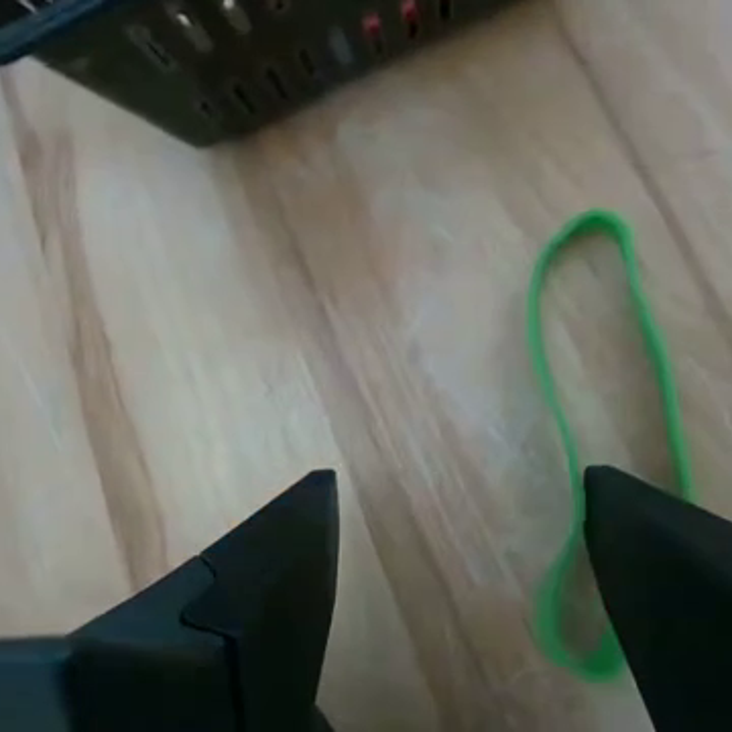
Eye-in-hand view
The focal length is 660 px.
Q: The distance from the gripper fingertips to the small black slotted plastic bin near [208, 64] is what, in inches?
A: 3.3 in
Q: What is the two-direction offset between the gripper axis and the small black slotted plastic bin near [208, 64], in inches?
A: left: 1.7 in, up: 2.6 in
